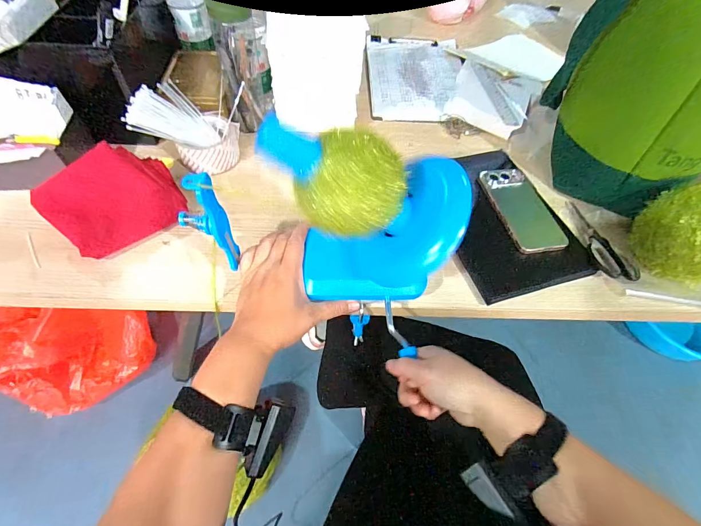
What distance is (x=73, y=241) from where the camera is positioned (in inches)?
16.69

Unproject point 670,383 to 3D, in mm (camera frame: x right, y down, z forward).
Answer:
(1202, 451, 1303)

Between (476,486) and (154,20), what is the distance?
0.838m

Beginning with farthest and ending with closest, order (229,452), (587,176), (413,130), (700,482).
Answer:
(700,482), (413,130), (587,176), (229,452)

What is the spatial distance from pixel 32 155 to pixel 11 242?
4.53 inches

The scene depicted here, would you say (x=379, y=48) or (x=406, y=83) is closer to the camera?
(x=406, y=83)

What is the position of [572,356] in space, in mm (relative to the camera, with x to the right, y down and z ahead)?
(959, 403, 1503)

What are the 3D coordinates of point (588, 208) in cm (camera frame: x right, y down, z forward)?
(37.9, -8.7, 55.4)

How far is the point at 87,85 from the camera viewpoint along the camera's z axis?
0.552 m

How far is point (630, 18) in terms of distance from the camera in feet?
1.451

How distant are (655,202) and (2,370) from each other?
1.451 m

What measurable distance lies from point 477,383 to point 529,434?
0.059 m

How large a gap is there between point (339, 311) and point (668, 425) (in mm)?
1635

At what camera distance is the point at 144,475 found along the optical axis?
0.269m

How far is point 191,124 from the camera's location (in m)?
0.539

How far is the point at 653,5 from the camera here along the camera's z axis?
1.378 feet

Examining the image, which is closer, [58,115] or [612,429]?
[58,115]

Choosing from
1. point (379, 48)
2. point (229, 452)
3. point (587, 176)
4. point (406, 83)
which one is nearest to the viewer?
point (229, 452)

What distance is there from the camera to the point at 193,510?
0.267 metres

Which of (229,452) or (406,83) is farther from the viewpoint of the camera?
(406,83)

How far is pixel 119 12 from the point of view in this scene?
468 millimetres

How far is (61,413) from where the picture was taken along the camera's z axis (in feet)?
3.068

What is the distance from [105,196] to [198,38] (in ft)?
1.225
